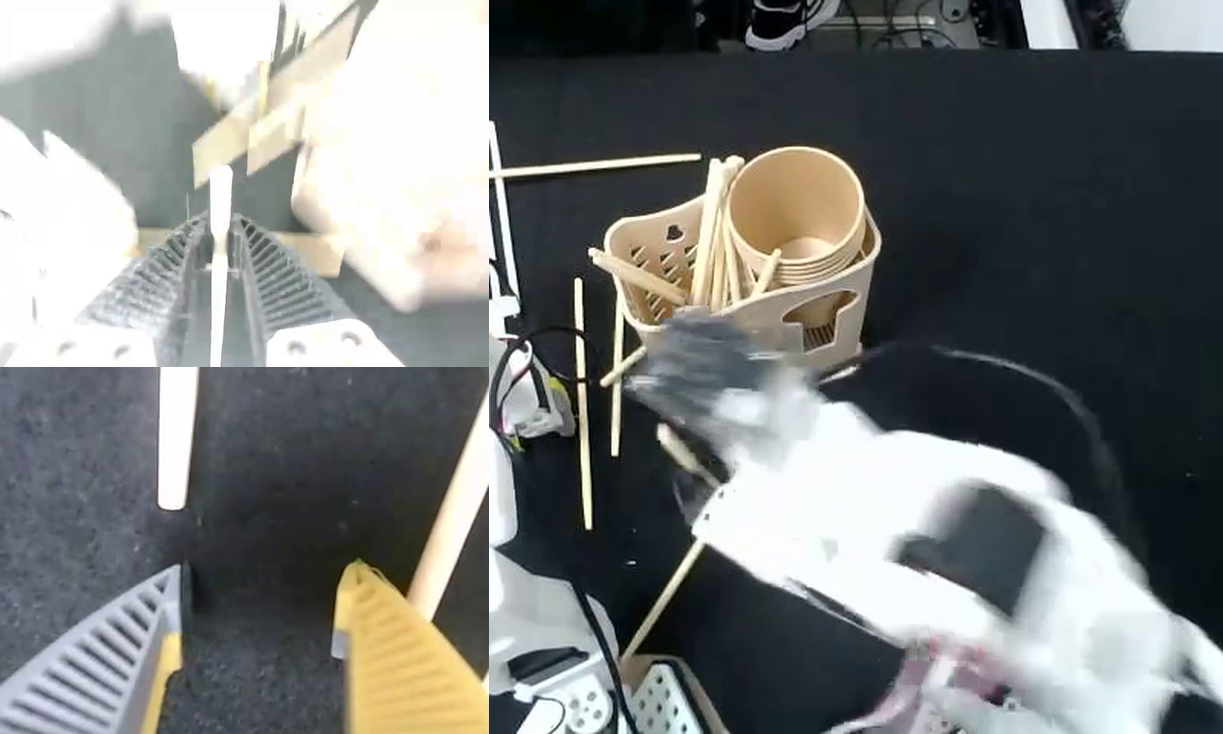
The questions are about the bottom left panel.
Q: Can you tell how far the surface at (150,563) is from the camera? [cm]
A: approx. 11.7 centimetres
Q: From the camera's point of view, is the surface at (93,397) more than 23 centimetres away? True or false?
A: false
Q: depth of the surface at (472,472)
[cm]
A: approx. 11.0 centimetres
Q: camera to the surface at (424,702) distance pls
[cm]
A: approx. 9.2 centimetres
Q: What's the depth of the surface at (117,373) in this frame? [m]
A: approx. 0.100 metres
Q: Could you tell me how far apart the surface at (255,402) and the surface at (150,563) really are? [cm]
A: approx. 3.6 centimetres
